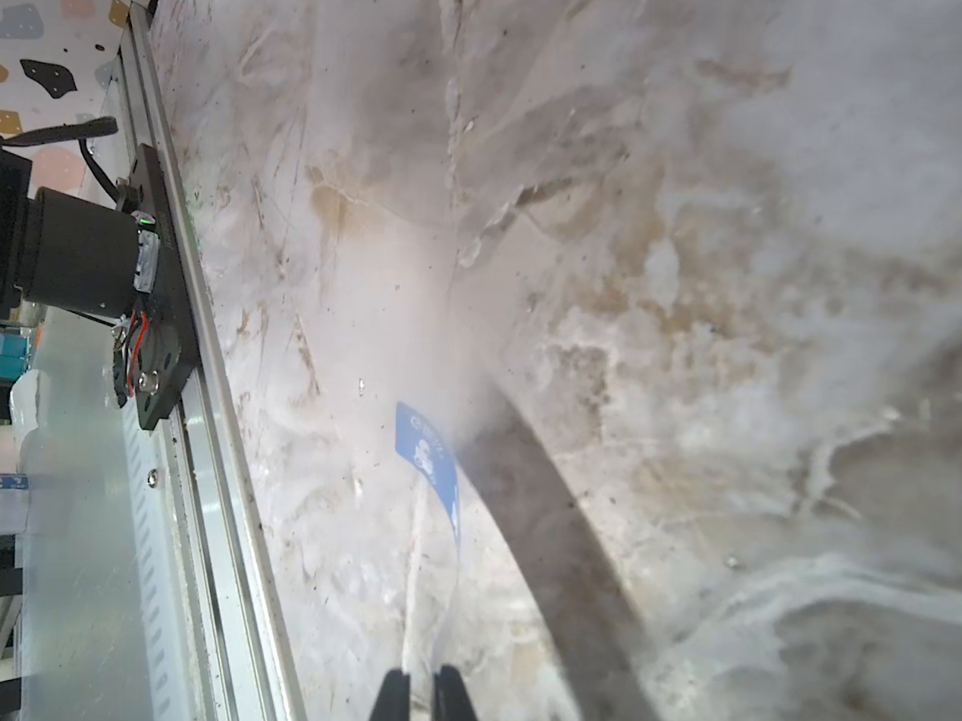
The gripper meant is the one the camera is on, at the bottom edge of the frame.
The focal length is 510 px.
**Question:** In the wrist view, how should the gripper be shifted to sit in line with the blue label @ (424, 451)? Give it in cm. Positive means right and down.
**Answer:** (0, -1)

**Question:** From this vantage point, how far off is the blue label @ (424, 451)? Give it in cm.
**Answer:** 15

